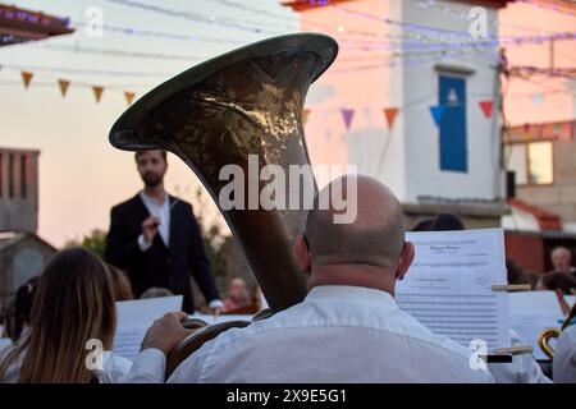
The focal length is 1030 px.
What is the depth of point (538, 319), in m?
4.371
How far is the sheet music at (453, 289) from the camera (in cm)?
251.8
